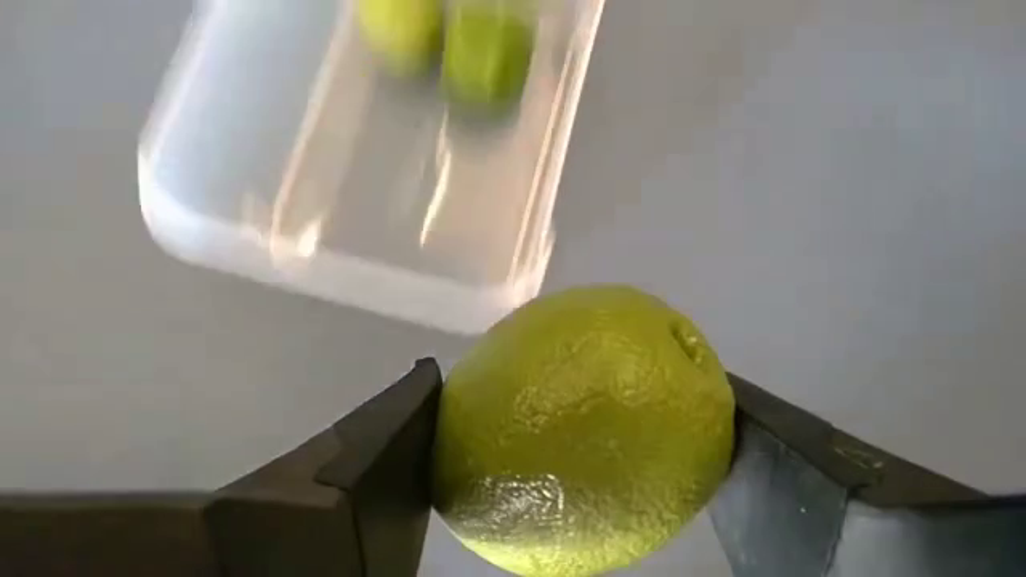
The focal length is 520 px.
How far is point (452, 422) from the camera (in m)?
0.084
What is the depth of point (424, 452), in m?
0.085
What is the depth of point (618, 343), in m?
0.079
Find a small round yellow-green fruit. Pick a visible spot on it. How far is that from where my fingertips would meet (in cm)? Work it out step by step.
Where the fingertips would meet: pixel (565, 384), depth: about 11.0 cm
Small round yellow-green fruit: pixel (577, 423), depth: about 7.5 cm
Ahead = object depth - fingertip depth = 7.5 - 11.0 = -3.5 cm
Right of the fingertips: about -0.1 cm
Down from the fingertips: about 0.0 cm
Straight-line distance = sqrt(ahead^2 + right^2 + down^2) = sqrt((-3.5)^2 + (-0.1)^2 + 0.0^2) = 3.5 cm
